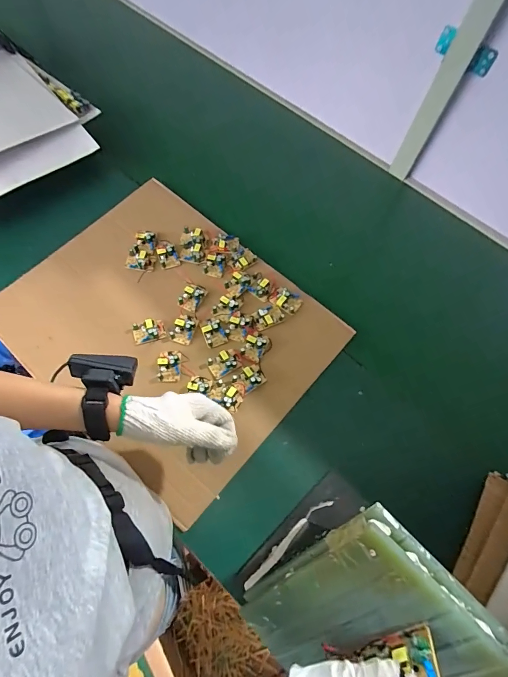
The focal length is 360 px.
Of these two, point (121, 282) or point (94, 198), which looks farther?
point (94, 198)

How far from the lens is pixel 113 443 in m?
0.512

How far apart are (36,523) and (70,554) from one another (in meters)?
0.038

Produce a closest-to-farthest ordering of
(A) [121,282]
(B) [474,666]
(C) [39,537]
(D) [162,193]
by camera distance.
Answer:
1. (C) [39,537]
2. (B) [474,666]
3. (A) [121,282]
4. (D) [162,193]

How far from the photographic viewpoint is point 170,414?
380 mm

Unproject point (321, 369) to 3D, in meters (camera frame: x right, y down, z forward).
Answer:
(0.109, 0.052, 0.587)

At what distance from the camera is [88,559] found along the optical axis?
0.884 ft

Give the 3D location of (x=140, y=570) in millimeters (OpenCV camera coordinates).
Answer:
(-120, 246, 362)

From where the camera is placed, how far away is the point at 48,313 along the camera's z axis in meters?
0.590

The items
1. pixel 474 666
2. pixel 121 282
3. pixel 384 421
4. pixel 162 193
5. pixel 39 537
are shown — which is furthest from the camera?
pixel 162 193

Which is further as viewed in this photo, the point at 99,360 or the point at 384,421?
the point at 384,421

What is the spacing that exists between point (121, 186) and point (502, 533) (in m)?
0.874

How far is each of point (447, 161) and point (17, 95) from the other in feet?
2.855

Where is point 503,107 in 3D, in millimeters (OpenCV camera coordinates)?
(432, -402, 652)

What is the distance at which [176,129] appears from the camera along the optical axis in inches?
35.52

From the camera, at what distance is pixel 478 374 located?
0.722 meters

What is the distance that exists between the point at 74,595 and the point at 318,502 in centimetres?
34.8

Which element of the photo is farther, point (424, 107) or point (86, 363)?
point (424, 107)

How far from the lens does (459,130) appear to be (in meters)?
0.685

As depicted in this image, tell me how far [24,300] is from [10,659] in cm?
53.2

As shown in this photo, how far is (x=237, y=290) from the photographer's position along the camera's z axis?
0.628m

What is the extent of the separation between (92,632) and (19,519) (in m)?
0.090

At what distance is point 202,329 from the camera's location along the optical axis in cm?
59.0
